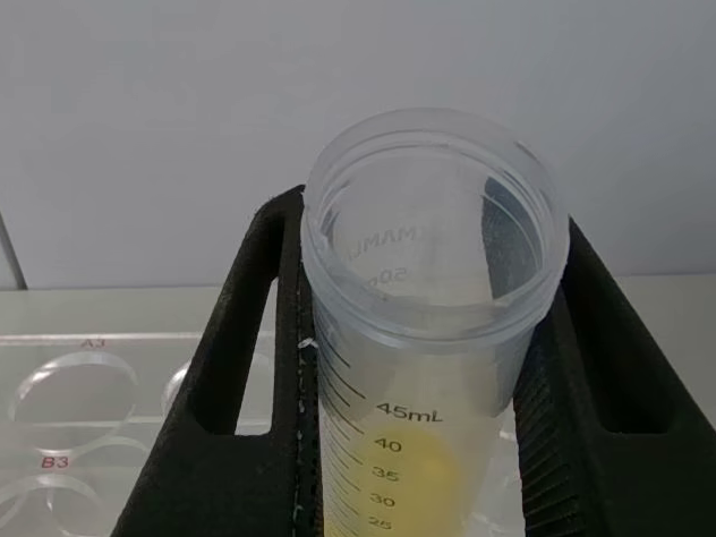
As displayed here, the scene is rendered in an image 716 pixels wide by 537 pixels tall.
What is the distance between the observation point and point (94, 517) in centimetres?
22.0

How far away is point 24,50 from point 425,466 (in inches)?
8.12

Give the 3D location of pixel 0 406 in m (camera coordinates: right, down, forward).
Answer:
(-0.126, 0.048, 0.258)

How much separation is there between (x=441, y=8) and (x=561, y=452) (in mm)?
190

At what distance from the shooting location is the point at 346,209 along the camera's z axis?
109 millimetres

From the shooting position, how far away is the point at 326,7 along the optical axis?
0.788 feet

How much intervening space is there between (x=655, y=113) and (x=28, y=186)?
238mm

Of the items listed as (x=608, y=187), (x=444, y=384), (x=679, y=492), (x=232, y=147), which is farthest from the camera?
(x=608, y=187)

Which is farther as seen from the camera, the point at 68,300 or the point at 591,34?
the point at 68,300

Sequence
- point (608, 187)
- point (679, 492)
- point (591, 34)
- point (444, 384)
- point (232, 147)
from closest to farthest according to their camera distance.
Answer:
1. point (679, 492)
2. point (444, 384)
3. point (591, 34)
4. point (232, 147)
5. point (608, 187)

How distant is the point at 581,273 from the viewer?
0.105 meters

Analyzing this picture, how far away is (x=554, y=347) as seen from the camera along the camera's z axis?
9.4cm

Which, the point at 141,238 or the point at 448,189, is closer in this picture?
the point at 448,189

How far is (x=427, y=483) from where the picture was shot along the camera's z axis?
11.6 cm

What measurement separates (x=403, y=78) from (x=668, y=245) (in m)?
0.142

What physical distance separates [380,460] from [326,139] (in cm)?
17.8

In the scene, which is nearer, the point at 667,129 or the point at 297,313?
the point at 297,313

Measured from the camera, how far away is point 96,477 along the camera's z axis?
0.230 m

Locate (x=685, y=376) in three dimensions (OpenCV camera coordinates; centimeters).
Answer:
(12.3, 4.1, 28.0)

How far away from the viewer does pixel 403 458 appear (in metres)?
0.111

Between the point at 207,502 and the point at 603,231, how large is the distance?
0.266 m

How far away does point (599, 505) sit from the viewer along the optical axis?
0.073 meters

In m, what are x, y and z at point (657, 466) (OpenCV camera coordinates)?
(0.031, 0.020, 0.077)
